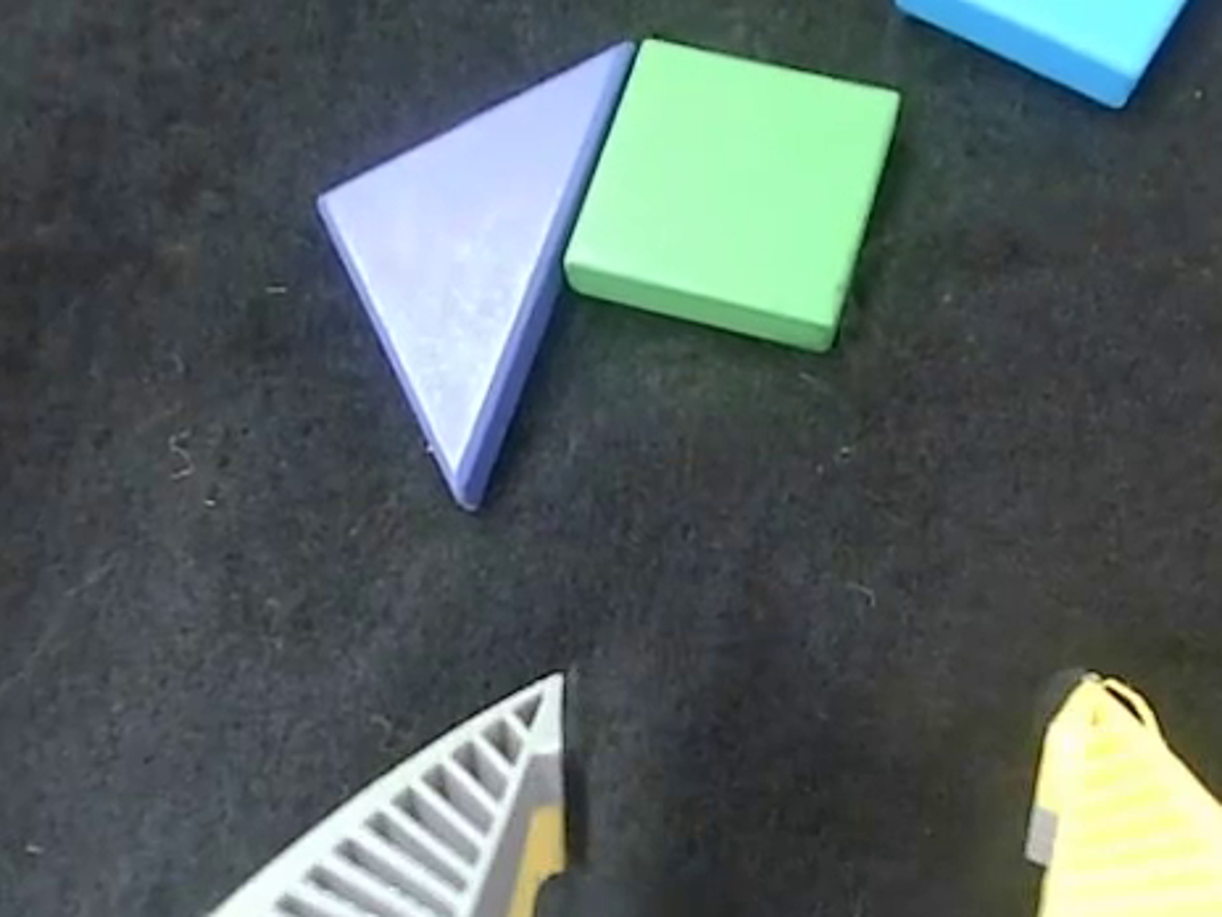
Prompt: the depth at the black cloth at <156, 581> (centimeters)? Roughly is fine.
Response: approx. 16 cm

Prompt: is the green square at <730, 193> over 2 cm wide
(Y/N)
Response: Y

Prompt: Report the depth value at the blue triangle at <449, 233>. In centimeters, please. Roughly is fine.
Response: approx. 16 cm

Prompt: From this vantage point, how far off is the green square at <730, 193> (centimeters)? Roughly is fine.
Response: approx. 16 cm

